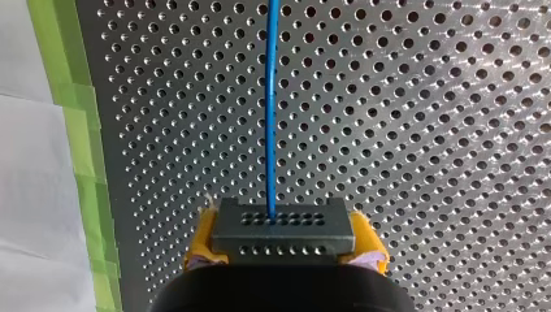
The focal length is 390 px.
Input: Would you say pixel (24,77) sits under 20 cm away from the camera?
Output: No.
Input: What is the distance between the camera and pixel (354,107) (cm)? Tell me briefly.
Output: From where the picture was taken, pixel (354,107) is about 34.8 cm away.
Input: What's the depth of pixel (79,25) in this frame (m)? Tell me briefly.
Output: The range from the camera to pixel (79,25) is 0.364 m.
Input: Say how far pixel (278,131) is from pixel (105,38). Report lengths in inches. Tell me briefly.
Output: A string stretched from pixel (278,131) to pixel (105,38) would measure 7.2 in.
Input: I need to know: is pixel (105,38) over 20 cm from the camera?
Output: Yes.
